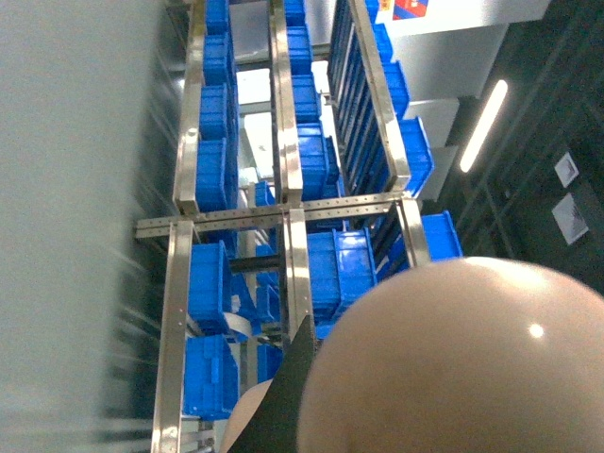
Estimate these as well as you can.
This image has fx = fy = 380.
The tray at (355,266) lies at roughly 1.77 m from the camera.
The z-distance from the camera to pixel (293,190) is 1.88 m.
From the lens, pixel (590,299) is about 0.07 m away.
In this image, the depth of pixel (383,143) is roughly 2.01 m.
